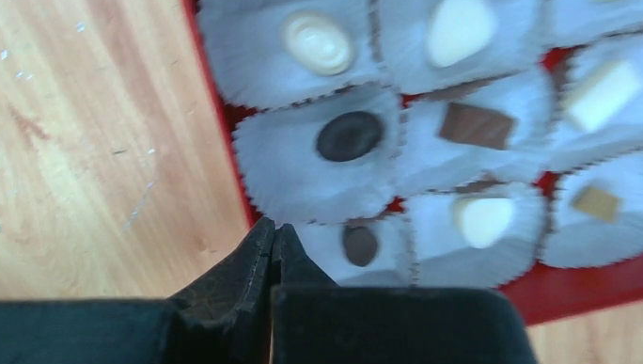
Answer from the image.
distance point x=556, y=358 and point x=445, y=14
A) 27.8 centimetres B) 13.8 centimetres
A)
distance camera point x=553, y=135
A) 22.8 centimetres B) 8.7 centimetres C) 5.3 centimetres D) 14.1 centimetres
A)
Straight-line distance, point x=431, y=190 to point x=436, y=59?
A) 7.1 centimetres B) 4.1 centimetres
A)
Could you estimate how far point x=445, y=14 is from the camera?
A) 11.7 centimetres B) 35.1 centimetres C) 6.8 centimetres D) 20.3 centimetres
D)
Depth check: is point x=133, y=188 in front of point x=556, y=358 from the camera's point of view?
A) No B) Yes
B)
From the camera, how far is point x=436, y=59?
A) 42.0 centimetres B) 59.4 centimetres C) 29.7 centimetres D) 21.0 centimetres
D)
